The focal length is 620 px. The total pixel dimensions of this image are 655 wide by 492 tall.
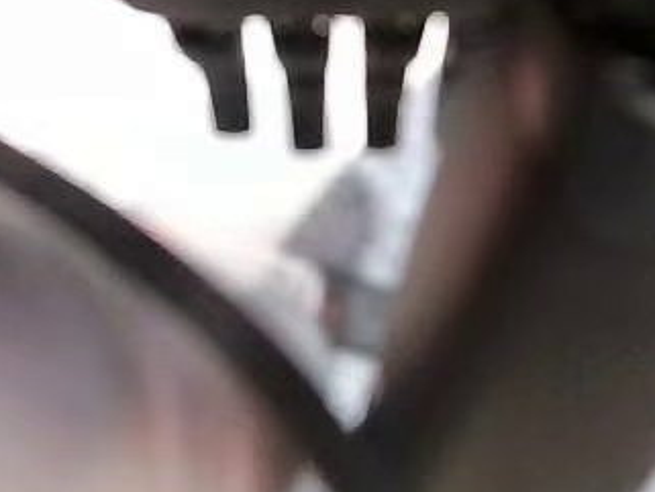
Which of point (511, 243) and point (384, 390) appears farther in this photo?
point (384, 390)

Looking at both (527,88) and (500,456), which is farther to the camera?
(500,456)

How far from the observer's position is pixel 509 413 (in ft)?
0.24

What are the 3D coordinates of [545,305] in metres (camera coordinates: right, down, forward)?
(0.022, 0.006, 0.061)

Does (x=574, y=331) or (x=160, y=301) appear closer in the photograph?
(x=574, y=331)

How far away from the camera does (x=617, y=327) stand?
60 millimetres

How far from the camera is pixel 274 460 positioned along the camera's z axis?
0.11 metres

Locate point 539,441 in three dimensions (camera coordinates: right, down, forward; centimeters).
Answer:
(2.5, 2.3, 7.4)

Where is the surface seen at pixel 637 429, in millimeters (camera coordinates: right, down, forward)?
(35, 21, 71)

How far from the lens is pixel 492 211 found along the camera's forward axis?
6.1cm

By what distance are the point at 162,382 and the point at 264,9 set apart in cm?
5.9

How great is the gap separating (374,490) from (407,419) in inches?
0.44

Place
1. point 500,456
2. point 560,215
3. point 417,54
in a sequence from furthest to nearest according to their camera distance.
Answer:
point 417,54
point 500,456
point 560,215

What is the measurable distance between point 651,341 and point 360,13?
45 mm

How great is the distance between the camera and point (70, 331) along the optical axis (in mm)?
93

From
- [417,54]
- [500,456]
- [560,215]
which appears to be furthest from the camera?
[417,54]

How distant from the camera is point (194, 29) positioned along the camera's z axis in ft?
0.34

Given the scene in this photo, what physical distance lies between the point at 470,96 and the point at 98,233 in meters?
0.06

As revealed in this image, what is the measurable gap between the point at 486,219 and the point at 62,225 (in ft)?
0.22

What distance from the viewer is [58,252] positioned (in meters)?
0.10

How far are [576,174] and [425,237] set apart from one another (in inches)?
1.04

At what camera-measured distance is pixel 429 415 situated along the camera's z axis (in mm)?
79

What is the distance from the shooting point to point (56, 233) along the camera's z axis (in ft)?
0.32
